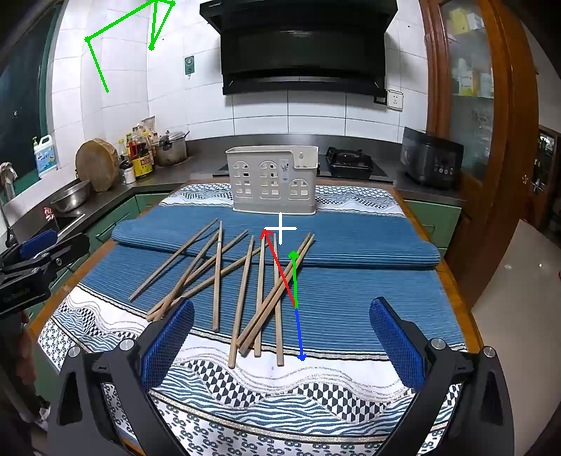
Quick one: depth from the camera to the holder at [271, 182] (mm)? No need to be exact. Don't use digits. Four hundred forty-four millimetres
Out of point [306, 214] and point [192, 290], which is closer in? Point [192, 290]
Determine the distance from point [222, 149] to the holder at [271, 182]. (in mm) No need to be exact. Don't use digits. Nine hundred sixty-one millimetres
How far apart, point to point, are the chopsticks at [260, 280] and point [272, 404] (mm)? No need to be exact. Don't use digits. One hundred seventy-three millimetres
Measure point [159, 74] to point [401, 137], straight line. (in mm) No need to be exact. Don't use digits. One thousand six hundred twenty-seven millimetres
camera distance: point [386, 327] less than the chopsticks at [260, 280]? Yes
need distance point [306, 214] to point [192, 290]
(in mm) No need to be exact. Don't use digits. Two hundred ninety-two millimetres
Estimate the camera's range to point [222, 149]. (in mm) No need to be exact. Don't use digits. One thousand two hundred thirty-two millimetres
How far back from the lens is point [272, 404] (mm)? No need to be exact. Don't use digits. One hundred sixty-six millimetres
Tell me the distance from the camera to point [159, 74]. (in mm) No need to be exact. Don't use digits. Nine hundred seventy-two millimetres
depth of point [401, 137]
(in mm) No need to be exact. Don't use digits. One thousand thirty-seven millimetres
